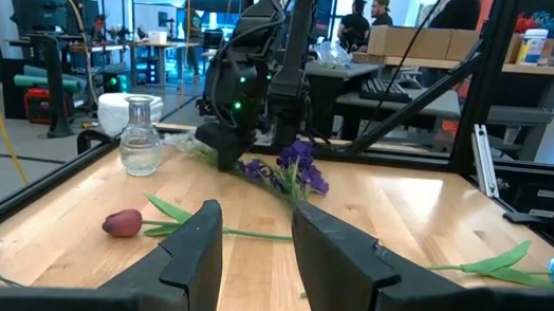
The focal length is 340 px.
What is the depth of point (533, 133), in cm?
254.9
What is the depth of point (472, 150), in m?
0.688
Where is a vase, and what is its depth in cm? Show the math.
Pixel: (141, 139)
Opposite edges: (141, 96), (141, 176)
Size in pixels = 176 − 96 = 80 px
Real size ≈ 13.8 cm
Depth = focal length × real size ÷ size in pixels = 340 × 13.8 ÷ 80 = 58.6 cm
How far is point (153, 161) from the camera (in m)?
0.614
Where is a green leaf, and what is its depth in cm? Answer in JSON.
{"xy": [168, 208], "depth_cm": 48.4}
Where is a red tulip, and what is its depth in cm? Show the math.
Pixel: (122, 224)
Opposite edges: (104, 223), (141, 223)
Size in pixels = 141 − 104 = 37 px
Real size ≈ 4.3 cm
Depth = focal length × real size ÷ size in pixels = 340 × 4.3 ÷ 37 = 39.5 cm
